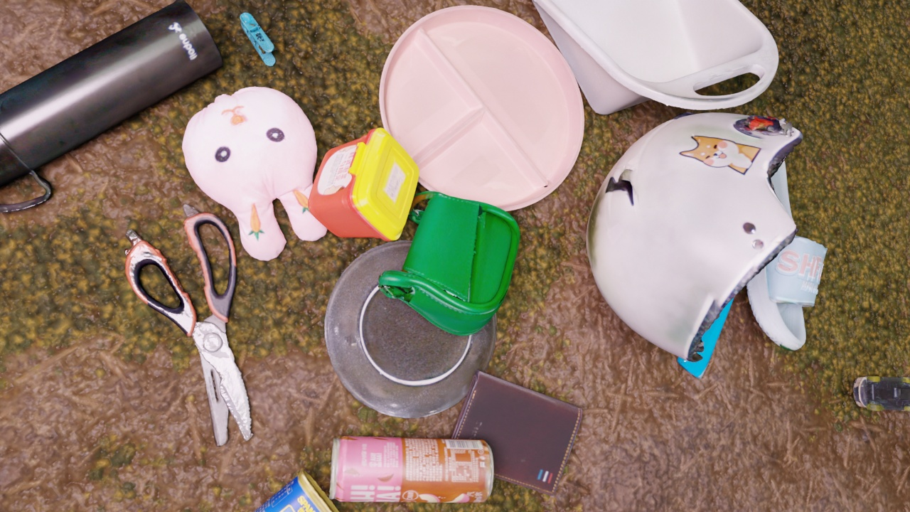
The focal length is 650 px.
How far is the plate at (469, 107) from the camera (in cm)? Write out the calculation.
Edges: (379, 107), (583, 107)
Physical span ≈ 21.9 cm
Span in pixels = 583 - 379 = 204 px
Depth = focal length * physical span / span in pixels = 650 * 21.9 / 204 = 69.8 cm
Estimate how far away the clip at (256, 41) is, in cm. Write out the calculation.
Edges: (242, 12), (274, 63)
Physical span ≈ 6.0 cm
Span in pixels = sqrt((274 - 242)^2 + (63 - 12)^2) = 60 px
Depth = focal length * physical span / span in pixels = 650 * 6.0 / 60 = 65.0 cm
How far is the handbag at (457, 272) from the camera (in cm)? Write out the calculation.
Edges: (490, 204), (434, 325)
Physical span ≈ 12.9 cm
Span in pixels = sqrt((490 - 434)^2 + (325 - 204)^2) = 133 px
Depth = focal length * physical span / span in pixels = 650 * 12.9 / 133 = 63.0 cm
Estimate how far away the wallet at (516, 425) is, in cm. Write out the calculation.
Edges: (460, 414), (569, 454)
Physical span ≈ 11.8 cm
Span in pixels = sqrt((569 - 460)^2 + (454 - 414)^2) = 116 px
Depth = focal length * physical span / span in pixels = 650 * 11.8 / 116 = 66.1 cm
